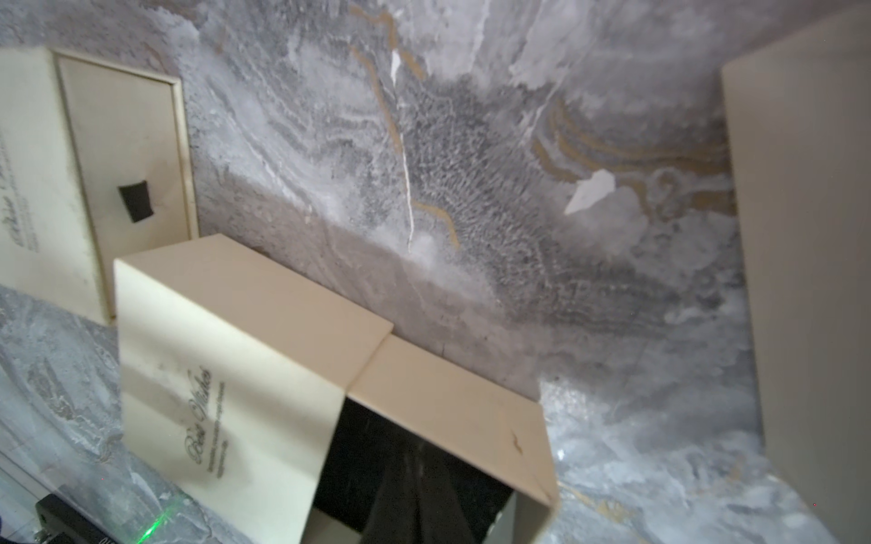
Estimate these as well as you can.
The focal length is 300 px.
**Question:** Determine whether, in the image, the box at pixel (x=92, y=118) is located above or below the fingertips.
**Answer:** The box at pixel (x=92, y=118) appears above the fingertips in the image.

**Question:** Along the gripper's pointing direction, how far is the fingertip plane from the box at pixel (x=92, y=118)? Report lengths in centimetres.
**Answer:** Around 3.8 centimetres to go.

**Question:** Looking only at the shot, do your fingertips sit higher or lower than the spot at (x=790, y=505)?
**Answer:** In the shot, the fingertips appear higher than the spot at (x=790, y=505).

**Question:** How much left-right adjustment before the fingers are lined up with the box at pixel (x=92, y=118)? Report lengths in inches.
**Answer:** Approximately 3.9 inches to the left.

